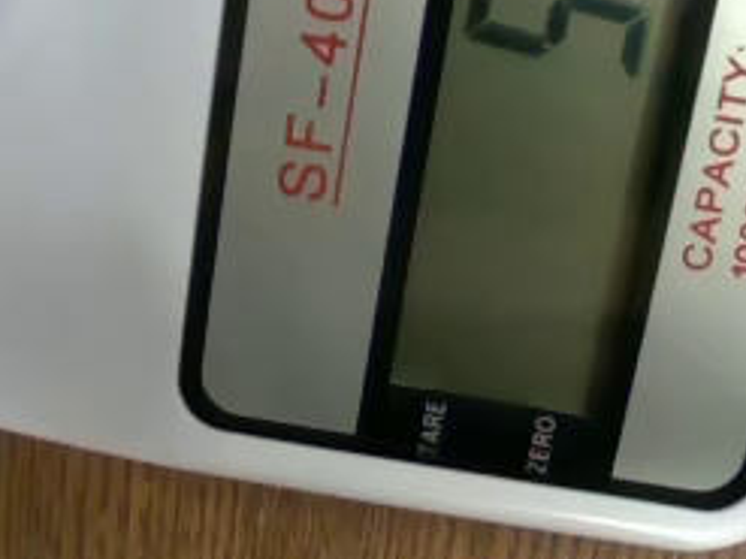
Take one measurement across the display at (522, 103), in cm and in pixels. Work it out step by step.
True size ≈ 2.0 cm
Endpoints: (440, 88), (660, 129)
Size in the image = √((660 − 440)² + (129 − 88)²) = 224 px
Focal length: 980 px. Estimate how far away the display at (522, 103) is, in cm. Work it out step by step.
Distance = focal length × true size / size in the image = 980 × 2.0 / 224 = 8.8 cm
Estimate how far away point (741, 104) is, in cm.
8.7
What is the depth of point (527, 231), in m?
0.090
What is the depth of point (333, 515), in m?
0.118
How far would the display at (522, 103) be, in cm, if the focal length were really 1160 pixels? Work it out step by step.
Distance = focal length × true size / size in the image = 1160 × 2.0 / 224 = 10.4 cm
